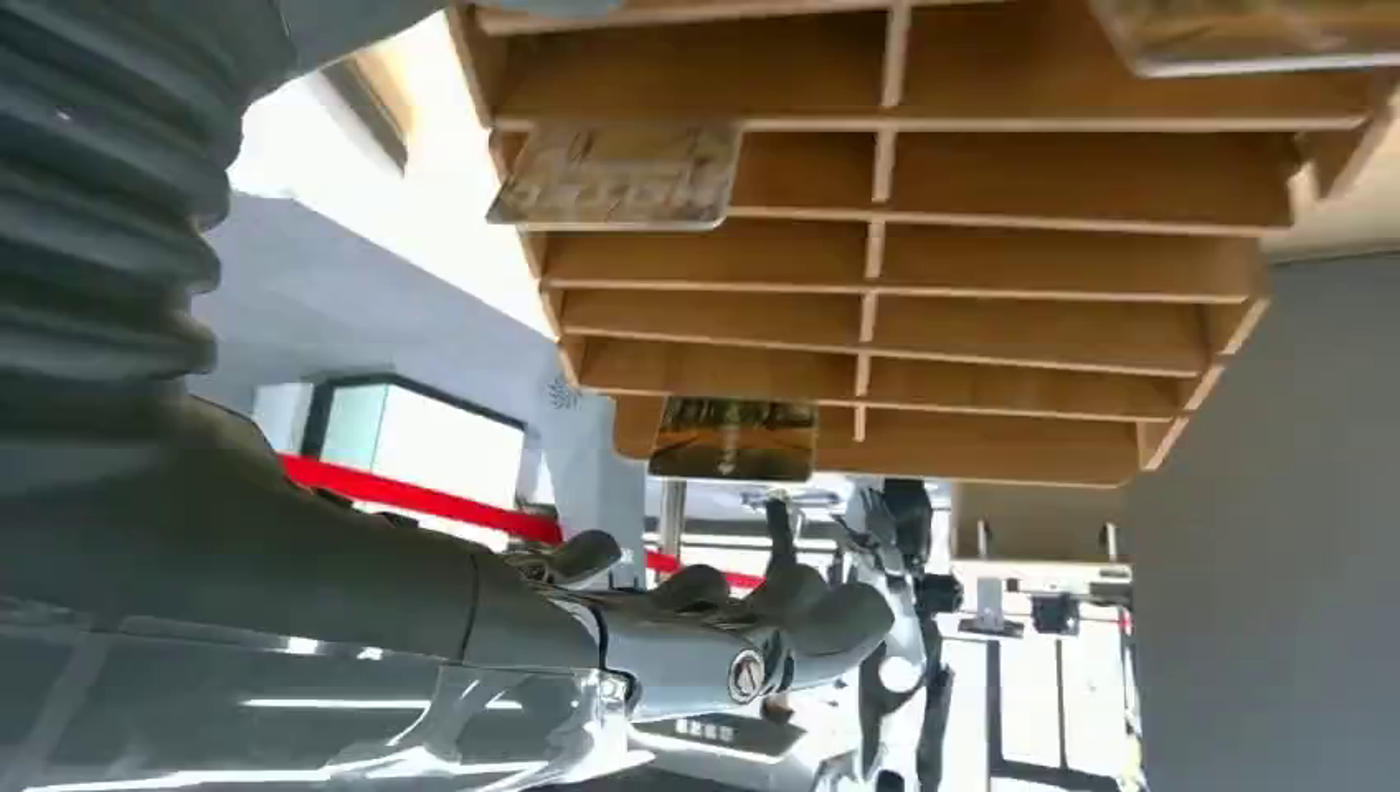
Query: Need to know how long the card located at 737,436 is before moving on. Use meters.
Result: 0.056m.
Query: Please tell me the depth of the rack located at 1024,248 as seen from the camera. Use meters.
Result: 0.208m.
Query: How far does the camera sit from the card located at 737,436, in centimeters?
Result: 25.0cm.
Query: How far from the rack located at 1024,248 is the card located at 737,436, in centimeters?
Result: 10.8cm.
